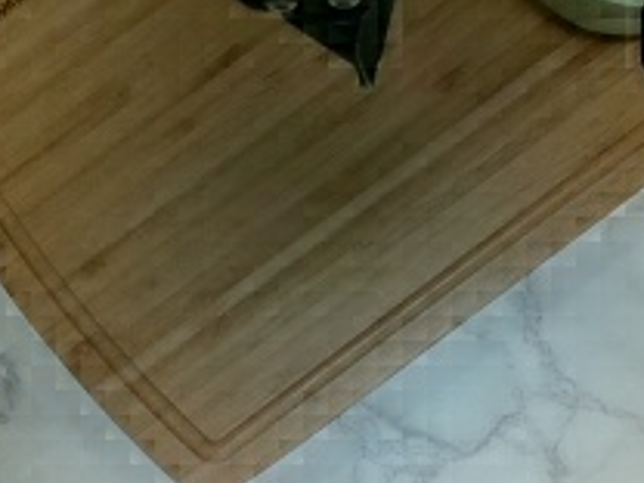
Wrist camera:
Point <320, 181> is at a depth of 449 millimetres.
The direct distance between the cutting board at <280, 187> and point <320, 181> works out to 19 millimetres.
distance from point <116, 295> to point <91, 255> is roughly 23 millimetres
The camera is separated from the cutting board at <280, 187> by 450 millimetres.
